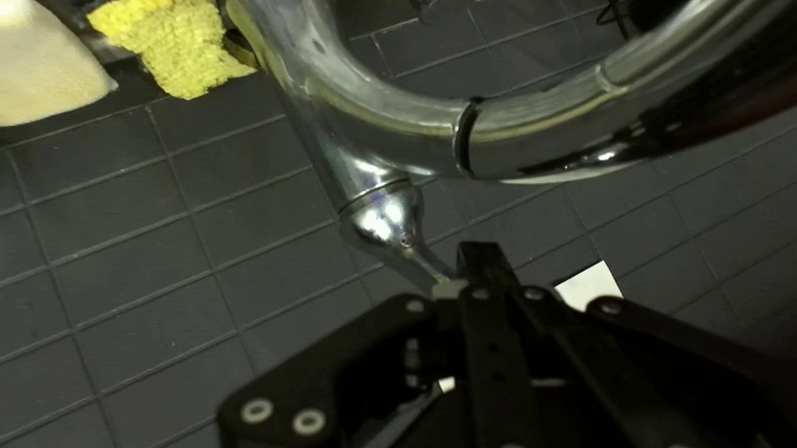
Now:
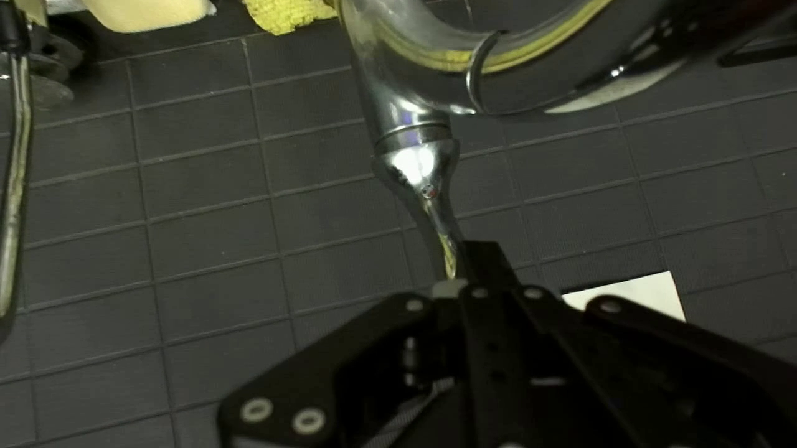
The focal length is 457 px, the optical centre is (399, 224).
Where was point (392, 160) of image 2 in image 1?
[361, 222]
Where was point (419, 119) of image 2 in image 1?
[383, 179]
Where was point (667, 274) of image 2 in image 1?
[602, 263]
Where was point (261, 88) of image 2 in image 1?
[179, 156]
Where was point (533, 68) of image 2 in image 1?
[530, 142]
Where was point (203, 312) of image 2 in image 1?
[163, 413]
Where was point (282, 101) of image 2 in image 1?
[206, 166]
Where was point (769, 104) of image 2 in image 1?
hidden
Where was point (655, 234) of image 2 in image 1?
[585, 230]
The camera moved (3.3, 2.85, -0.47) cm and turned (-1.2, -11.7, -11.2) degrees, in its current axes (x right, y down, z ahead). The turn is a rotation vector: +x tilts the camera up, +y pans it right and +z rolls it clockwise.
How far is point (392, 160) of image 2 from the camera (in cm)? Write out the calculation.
Match in image 1: (361, 222)
Lens distortion: small
Corrected for the turn = (361, 222) rotated by (1.2, 11.7, 11.2) degrees = (456, 214)
Parallax in x = 456 - 392 = 64 px
Pixels from centre = 456 - 399 = 57 px
Depth = (focal length × move right - pixels from centre × move ahead) / parallax = (457 × 3.3 - 57 × (-0.47)) / 64 = (1508.1 - (-26.79)) / 64 = 1534.89 / 64 = 24.0 cm
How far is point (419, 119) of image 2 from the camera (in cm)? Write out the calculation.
Match in image 1: (383, 179)
Lens distortion: small
Corrected for the turn = (383, 179) rotated by (1.2, 11.7, 11.2) degrees = (487, 175)
Parallax in x = 487 - 419 = 68 px
Pixels from centre = 487 - 399 = 88 px
Depth = (focal length × move right - pixels from centre × move ahead) / parallax = (457 × 3.3 - 88 × (-0.47)) / 68 = (1508.1 - (-41.36)) / 68 = 1549.46 / 68 = 22.8 cm
